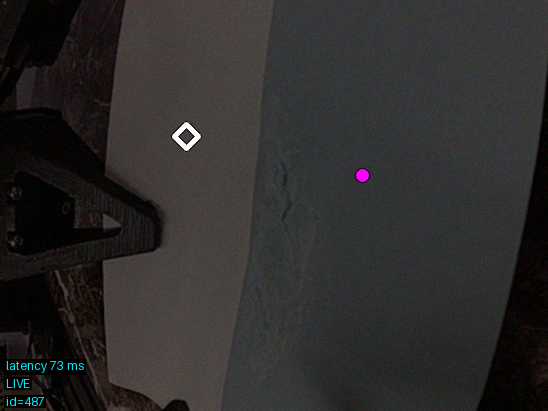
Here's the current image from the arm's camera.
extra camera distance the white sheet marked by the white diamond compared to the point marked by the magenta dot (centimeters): 5.6
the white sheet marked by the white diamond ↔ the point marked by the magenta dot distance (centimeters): 8.0
